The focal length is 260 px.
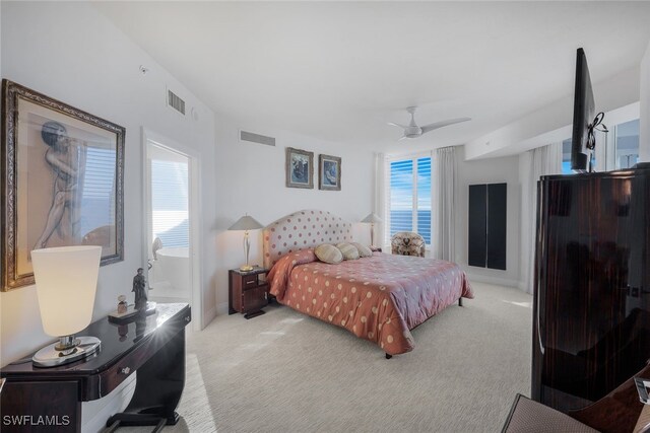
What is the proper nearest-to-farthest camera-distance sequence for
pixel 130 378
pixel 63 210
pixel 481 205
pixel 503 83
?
pixel 63 210, pixel 130 378, pixel 503 83, pixel 481 205

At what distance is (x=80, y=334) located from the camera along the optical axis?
1.52 metres

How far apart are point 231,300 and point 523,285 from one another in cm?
496

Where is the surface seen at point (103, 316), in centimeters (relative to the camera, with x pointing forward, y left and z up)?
(178, 151, -69)

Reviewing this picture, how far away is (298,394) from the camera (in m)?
2.07

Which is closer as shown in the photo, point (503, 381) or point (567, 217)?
point (567, 217)

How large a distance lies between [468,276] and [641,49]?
4.26 metres

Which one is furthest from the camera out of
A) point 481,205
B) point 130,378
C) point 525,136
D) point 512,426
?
point 481,205

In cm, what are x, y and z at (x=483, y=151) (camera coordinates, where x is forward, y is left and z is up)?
(468, -284, 116)

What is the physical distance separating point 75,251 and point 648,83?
3.96 meters

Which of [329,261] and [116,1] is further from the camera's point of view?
[329,261]

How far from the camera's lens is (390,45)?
202cm

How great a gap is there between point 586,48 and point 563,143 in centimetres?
268

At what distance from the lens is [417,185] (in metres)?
6.05

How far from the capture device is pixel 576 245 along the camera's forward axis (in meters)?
1.22

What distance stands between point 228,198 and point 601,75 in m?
4.36

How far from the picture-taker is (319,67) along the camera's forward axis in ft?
7.73

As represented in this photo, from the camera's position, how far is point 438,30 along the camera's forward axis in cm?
187

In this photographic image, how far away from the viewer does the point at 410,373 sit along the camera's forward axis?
2.33 m

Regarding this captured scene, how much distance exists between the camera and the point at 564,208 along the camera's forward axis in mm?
1249

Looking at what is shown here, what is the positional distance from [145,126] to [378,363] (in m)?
2.98

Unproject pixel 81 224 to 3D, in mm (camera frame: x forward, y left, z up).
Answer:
(1601, 1489, -50)

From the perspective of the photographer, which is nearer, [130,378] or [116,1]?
[116,1]
